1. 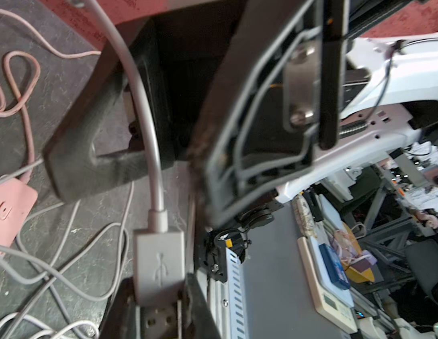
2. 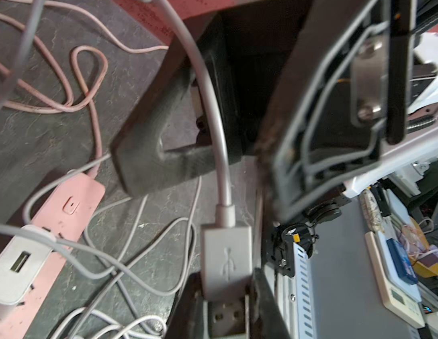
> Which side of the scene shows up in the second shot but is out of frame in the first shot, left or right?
Left
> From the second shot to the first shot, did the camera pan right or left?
Right
